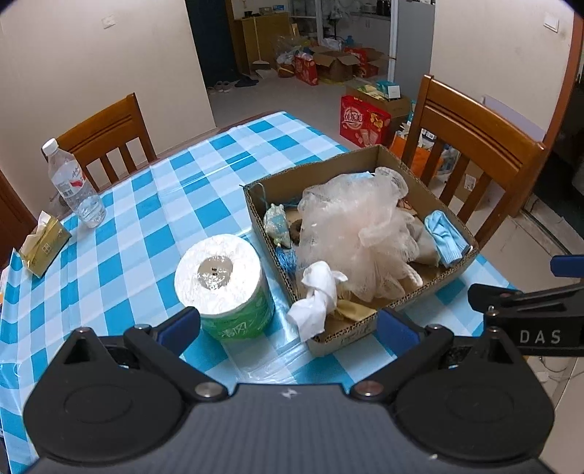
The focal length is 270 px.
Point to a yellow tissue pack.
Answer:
[44,244]

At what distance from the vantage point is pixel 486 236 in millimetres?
556

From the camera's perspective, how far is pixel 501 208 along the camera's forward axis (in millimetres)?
487

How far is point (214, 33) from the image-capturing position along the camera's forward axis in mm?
2749

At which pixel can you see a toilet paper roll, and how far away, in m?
(219, 274), 0.270 m

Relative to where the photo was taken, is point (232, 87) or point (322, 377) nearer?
point (322, 377)

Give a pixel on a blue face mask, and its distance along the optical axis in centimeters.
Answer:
[445, 237], 32.4 centimeters

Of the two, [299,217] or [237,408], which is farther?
[299,217]

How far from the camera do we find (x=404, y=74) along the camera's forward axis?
1690 mm

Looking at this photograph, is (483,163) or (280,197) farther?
(483,163)

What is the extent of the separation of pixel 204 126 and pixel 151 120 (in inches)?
17.98

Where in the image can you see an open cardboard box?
[329,175]

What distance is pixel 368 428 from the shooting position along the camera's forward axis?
44 millimetres

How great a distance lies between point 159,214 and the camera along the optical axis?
18.79 inches

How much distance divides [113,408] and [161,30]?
2102 mm

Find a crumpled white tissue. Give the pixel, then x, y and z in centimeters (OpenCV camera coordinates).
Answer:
(318, 295), at (2.7, 4.9, 25.3)

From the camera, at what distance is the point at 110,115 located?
0.676m

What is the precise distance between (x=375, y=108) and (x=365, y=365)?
1.684 metres

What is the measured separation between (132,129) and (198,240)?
2.013 feet

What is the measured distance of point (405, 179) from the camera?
0.397 meters

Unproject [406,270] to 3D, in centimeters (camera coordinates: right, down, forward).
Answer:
(13.7, 3.1, 30.0)

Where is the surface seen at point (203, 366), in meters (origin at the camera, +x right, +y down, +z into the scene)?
(-0.106, 0.153, 0.301)

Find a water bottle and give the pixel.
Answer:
[73, 186]
